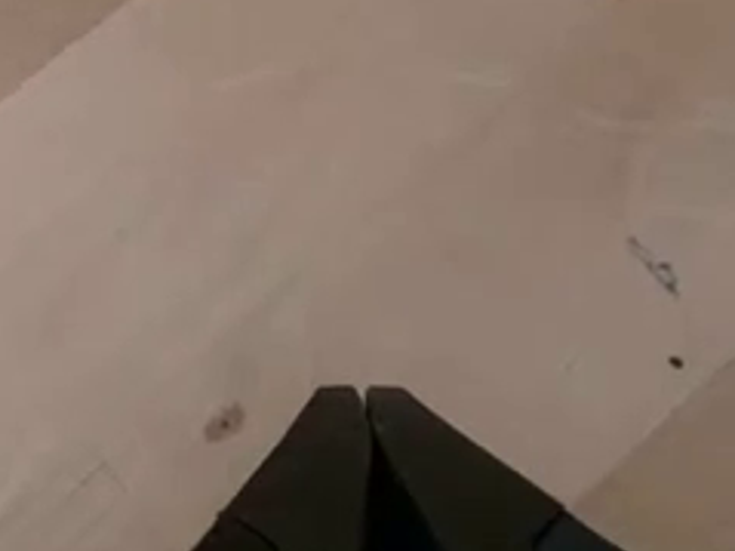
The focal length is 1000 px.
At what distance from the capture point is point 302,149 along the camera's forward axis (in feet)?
0.461

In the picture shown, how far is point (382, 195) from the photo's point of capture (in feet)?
0.460

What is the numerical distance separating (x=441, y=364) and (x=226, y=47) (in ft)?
0.179

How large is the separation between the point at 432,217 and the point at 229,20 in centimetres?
4.1

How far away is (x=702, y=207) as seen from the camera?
0.143 m

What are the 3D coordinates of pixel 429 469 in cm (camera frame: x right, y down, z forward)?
(0.5, 1.6, 8.5)

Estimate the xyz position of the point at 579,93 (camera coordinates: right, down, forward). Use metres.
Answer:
(0.030, -0.026, 0.145)

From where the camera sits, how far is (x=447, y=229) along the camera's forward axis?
0.459 feet

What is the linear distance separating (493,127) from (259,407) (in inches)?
2.02

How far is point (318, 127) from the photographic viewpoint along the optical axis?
141mm

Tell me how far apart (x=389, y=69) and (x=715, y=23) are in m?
0.048

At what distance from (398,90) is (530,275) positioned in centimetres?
3.2

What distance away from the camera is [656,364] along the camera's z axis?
0.138 metres

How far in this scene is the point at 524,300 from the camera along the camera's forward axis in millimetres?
139

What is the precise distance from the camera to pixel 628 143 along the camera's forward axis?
0.474 feet

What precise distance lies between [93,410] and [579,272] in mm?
69

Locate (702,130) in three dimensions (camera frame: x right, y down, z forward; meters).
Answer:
(0.047, -0.020, 0.146)

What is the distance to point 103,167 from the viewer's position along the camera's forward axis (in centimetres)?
13.8
